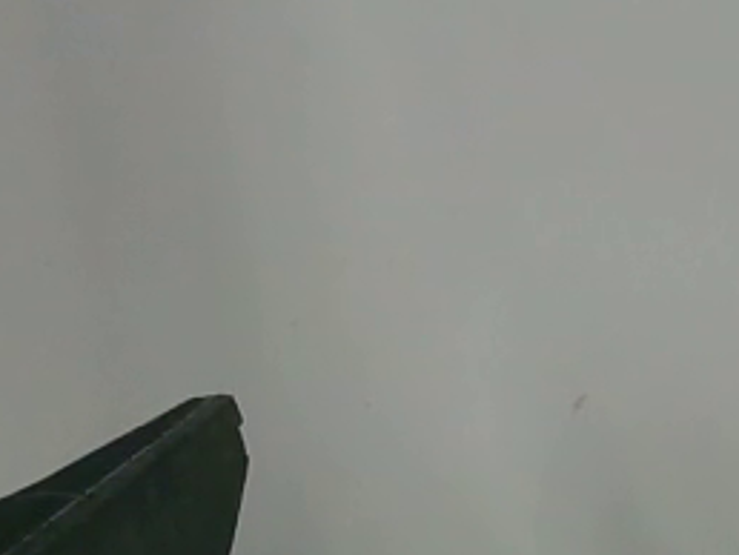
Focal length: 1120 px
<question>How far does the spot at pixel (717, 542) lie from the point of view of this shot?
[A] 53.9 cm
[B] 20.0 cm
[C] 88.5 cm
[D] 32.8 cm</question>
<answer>D</answer>
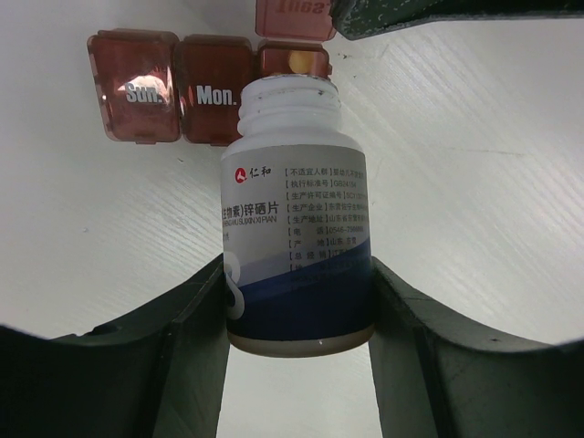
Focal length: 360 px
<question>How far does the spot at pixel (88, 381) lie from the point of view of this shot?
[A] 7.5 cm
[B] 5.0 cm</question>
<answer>B</answer>
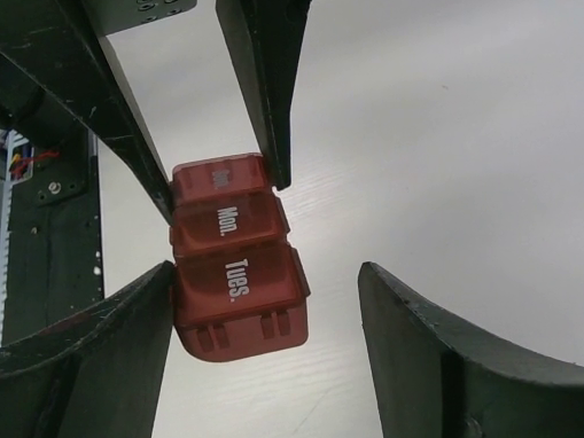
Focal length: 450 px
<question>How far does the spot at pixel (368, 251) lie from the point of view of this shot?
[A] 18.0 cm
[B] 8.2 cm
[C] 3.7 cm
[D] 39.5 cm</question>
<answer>D</answer>
